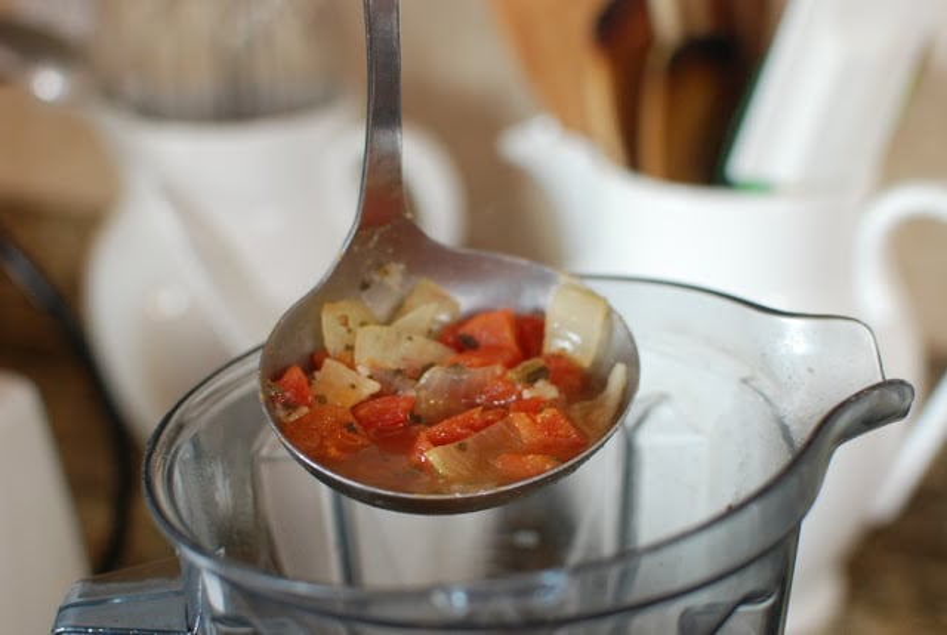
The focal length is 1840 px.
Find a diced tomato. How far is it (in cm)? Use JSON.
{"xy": [326, 432], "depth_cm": 45.3}
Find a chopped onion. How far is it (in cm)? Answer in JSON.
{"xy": [397, 350], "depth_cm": 47.3}
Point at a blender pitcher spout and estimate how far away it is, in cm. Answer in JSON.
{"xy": [866, 412], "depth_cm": 42.6}
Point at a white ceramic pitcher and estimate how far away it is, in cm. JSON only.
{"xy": [230, 236], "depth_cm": 75.3}
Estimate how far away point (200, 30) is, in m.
0.76
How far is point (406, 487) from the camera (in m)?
0.44
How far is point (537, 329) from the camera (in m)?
0.49
